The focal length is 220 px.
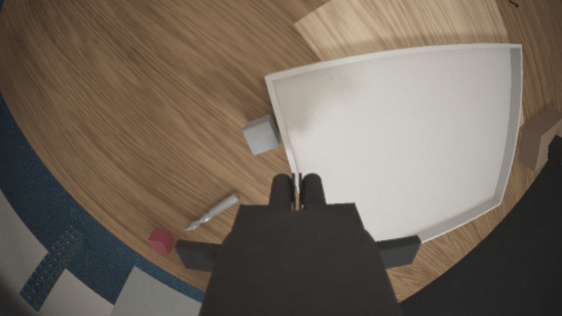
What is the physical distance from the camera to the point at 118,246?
154.4cm

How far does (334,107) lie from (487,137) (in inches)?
8.03

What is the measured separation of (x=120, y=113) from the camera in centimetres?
18.2

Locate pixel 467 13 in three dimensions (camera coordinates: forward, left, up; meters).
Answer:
(0.124, -0.182, 0.143)

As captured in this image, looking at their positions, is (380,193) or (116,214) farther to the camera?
(116,214)

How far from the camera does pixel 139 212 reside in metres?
0.238

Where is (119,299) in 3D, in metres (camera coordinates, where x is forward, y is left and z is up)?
(1.289, 1.455, -1.251)

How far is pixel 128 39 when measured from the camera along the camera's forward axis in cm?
15.0

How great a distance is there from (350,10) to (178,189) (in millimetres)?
237

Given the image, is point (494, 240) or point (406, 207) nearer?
point (406, 207)

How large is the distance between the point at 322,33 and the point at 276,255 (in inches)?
6.28

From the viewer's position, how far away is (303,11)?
0.472 ft

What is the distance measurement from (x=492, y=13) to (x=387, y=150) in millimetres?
208

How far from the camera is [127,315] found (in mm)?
1230

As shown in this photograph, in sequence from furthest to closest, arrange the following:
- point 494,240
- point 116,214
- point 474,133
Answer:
point 494,240
point 116,214
point 474,133

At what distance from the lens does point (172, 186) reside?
217mm

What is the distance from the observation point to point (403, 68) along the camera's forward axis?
154 millimetres
